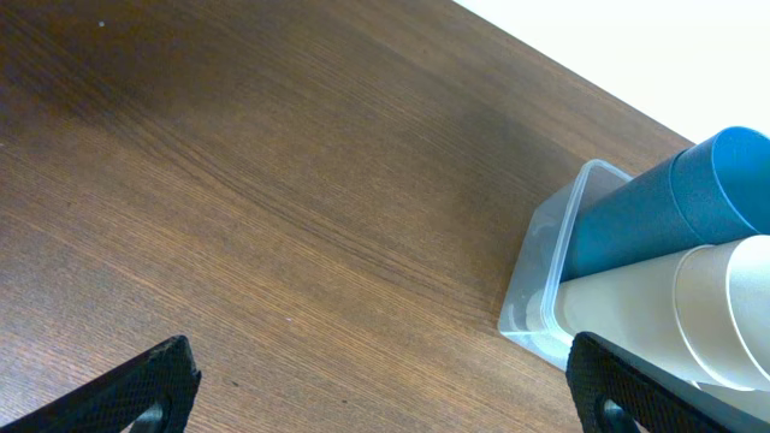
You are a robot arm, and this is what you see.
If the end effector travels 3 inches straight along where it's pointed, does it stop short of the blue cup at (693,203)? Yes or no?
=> Yes.
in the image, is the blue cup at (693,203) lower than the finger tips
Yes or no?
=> No.
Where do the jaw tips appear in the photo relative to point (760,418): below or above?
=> Above.
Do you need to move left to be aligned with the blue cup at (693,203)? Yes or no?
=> No.
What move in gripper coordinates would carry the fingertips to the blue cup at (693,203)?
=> Right by 8.4 inches / down by 1.5 inches / forward by 6.8 inches.
